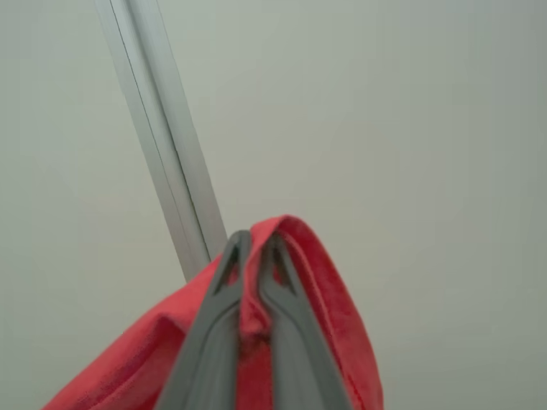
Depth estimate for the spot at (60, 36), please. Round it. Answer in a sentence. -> From where the picture was taken, the spot at (60, 36) is about 16 inches away.
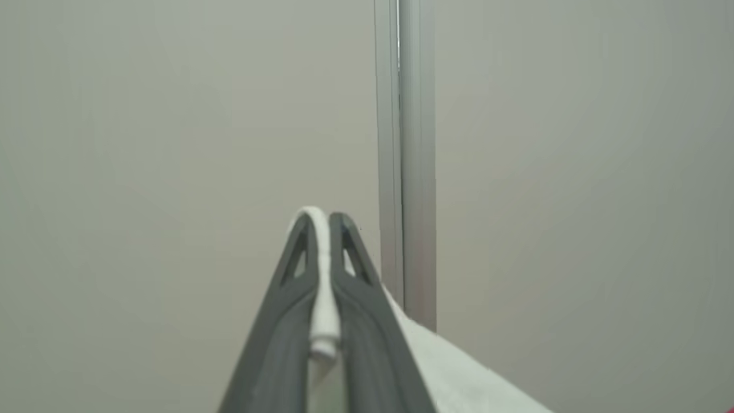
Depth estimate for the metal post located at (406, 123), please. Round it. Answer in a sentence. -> From where the picture was taken, the metal post located at (406, 123) is about 18 inches away.
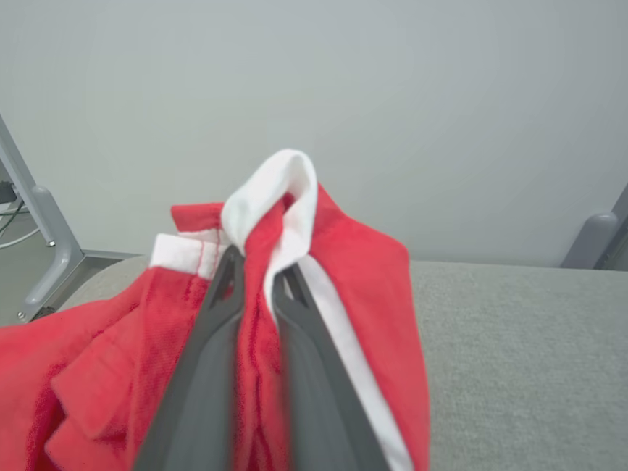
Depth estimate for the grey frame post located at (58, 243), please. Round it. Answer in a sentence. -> From where the picture was taken, the grey frame post located at (58, 243) is about 28 inches away.
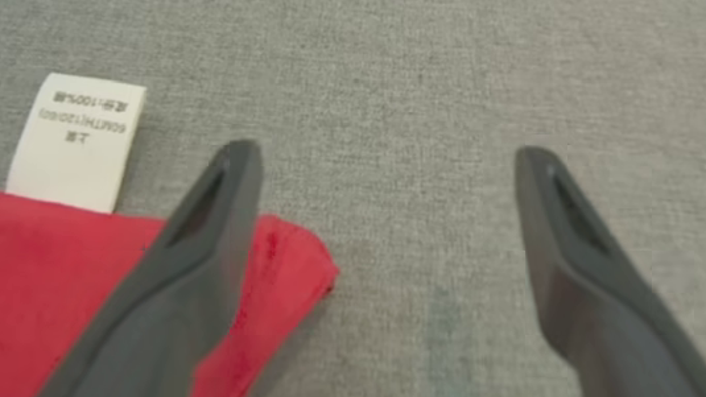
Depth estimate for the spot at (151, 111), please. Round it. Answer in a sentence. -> From where the picture was taken, the spot at (151, 111) is about 7 inches away.
